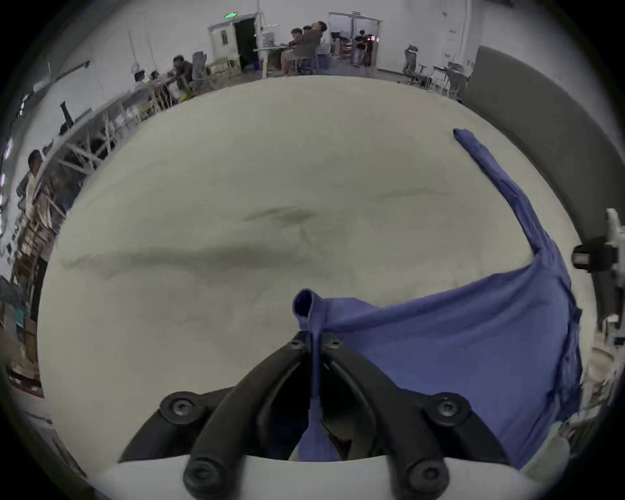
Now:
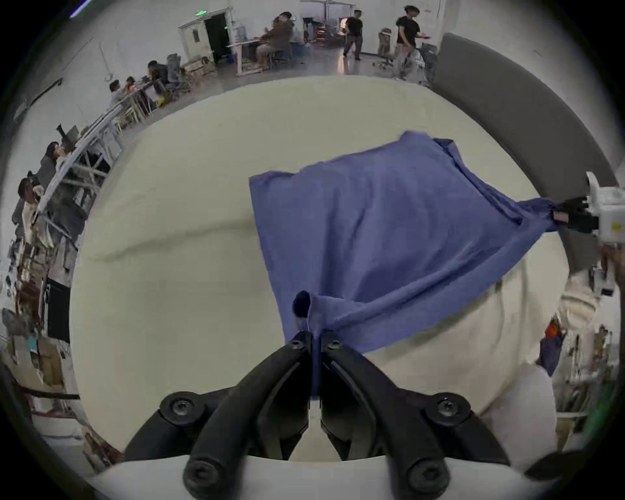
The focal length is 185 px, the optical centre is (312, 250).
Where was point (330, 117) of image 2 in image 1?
[366, 111]
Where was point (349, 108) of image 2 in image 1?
[388, 106]
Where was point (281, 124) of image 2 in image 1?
[298, 111]
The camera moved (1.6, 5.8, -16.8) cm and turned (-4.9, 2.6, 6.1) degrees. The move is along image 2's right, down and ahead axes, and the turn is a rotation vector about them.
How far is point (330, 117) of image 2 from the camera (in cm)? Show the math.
Same point in image 1: (366, 111)
Lens distortion: too large to triangulate
Estimated depth: about 47.6 cm
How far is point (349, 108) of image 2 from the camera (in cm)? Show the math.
Same point in image 1: (388, 106)
Lens distortion: too large to triangulate
Estimated depth: about 51.2 cm
